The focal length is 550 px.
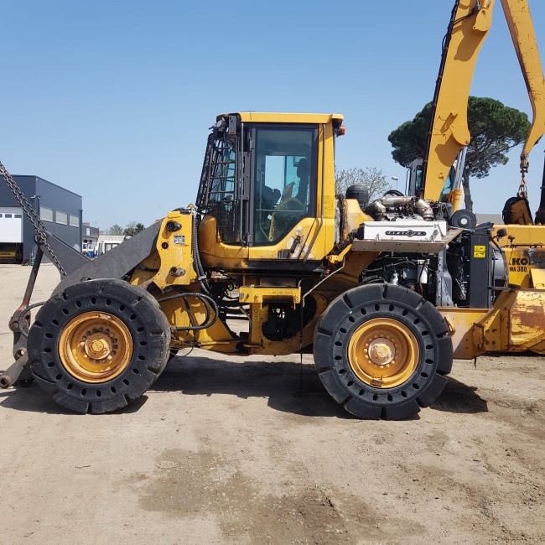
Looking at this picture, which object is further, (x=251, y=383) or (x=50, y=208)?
(x=50, y=208)

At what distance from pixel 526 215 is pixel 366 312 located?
302 inches

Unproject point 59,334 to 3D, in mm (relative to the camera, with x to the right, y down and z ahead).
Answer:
(-2264, 656, 5891)

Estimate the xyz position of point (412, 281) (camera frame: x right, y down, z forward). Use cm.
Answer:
(169, 11, 669)

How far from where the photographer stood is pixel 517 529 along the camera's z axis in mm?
3594

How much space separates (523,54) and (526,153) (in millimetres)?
1943

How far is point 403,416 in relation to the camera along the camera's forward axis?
5773 millimetres

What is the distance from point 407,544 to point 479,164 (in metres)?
30.2

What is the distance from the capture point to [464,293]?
6.64 m

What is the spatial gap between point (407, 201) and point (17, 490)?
16.4 ft

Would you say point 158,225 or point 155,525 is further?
point 158,225

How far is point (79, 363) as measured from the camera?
19.6 ft

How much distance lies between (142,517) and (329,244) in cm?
353

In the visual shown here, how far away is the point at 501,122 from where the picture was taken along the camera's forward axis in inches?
1101

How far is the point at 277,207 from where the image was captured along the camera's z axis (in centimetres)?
623

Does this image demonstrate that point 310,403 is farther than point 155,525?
Yes

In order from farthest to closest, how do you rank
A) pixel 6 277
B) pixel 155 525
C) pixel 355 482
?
1. pixel 6 277
2. pixel 355 482
3. pixel 155 525

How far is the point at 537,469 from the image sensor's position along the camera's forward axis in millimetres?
4609

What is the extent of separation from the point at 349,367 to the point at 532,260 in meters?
5.47

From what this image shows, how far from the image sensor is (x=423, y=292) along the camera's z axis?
6789 mm

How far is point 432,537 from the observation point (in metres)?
3.49

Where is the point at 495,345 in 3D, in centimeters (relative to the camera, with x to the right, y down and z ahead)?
(241, 78, 596)

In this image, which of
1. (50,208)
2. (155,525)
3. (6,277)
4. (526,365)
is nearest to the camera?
(155,525)
